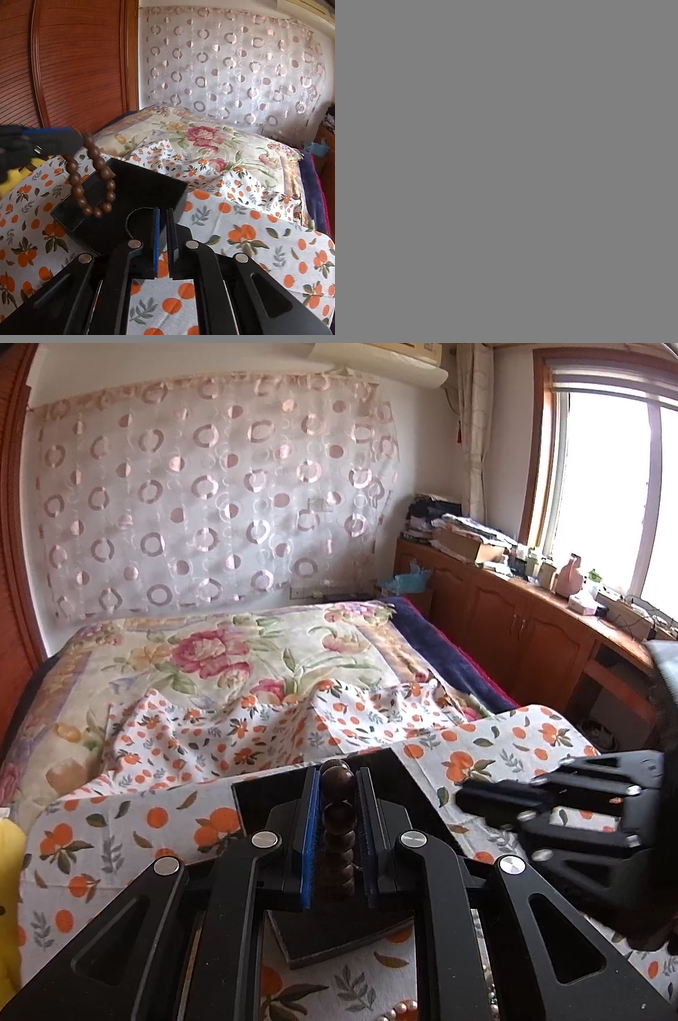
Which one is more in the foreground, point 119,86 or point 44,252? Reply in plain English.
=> Looking at point 119,86 and point 44,252, the camera sits closer to point 44,252.
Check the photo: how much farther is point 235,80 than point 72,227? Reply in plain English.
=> From the camera, point 235,80 is more distant than point 72,227 by 52.7 in.
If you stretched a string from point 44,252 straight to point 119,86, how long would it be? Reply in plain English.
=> The distance from point 44,252 to point 119,86 is 48.7 in.
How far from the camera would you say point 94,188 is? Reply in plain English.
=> The distance between the camera and point 94,188 comes out to 8.3 in.
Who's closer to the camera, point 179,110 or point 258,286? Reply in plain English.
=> Of point 179,110 and point 258,286, nearest the camera position is point 258,286.
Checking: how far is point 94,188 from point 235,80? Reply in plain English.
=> Going straight from point 94,188 to point 235,80 covers 74.6 in.
